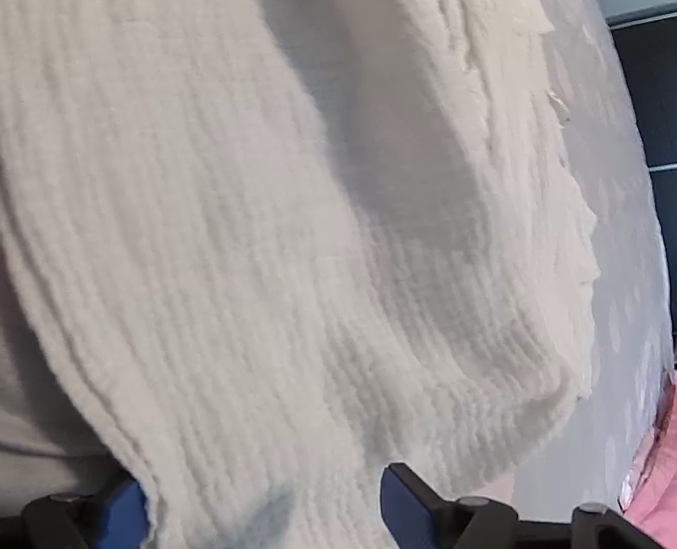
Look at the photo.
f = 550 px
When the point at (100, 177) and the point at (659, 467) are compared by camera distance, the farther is the point at (659, 467).
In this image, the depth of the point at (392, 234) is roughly 22.9 cm.
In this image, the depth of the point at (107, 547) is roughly 8.7 cm.
